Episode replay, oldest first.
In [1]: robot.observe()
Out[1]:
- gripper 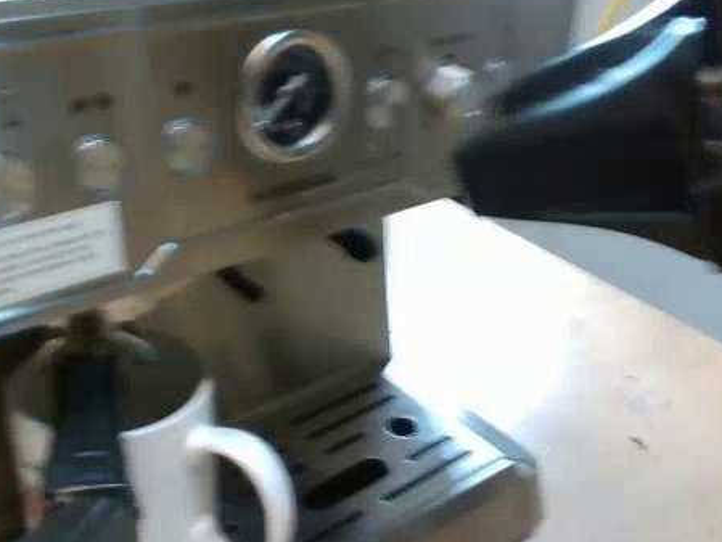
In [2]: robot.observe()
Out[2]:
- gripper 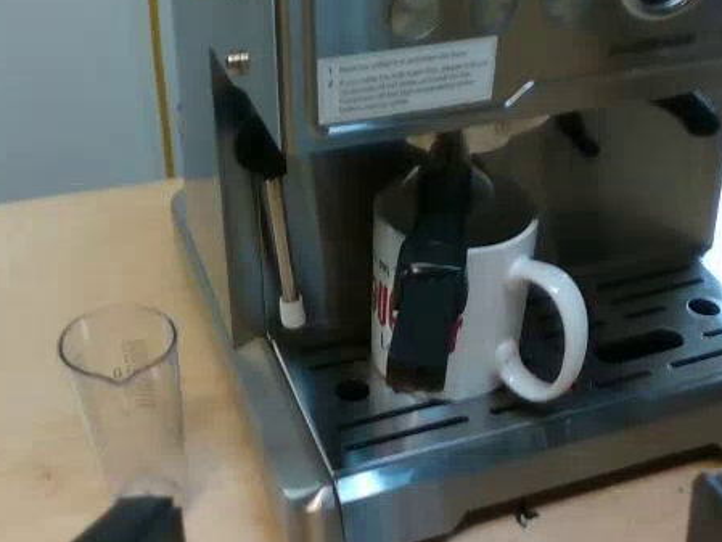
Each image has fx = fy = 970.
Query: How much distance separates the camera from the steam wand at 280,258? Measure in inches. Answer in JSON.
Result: {"result_in": 19.3}
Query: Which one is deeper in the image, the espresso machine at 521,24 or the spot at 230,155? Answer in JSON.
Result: {"result": "spot at 230,155"}
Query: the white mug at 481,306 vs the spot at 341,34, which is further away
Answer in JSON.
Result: {"result": "white mug at 481,306"}
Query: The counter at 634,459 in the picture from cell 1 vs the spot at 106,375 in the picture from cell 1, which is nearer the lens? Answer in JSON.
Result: {"result": "spot at 106,375 in the picture from cell 1"}
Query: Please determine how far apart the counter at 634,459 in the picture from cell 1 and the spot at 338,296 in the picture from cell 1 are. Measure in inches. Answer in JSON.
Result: {"result_in": 9.1}
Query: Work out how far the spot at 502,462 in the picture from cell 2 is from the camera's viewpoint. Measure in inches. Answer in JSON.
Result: {"result_in": 18.6}
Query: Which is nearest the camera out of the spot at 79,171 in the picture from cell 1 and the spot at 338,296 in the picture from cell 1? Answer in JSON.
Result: {"result": "spot at 79,171 in the picture from cell 1"}
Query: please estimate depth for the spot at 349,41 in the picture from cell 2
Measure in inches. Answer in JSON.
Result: {"result_in": 13.4}
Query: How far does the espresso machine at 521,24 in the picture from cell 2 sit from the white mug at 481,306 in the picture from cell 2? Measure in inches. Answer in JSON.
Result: {"result_in": 5.7}
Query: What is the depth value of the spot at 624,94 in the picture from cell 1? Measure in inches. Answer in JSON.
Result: {"result_in": 9.8}
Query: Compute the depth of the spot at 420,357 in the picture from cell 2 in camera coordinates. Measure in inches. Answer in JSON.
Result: {"result_in": 12.5}
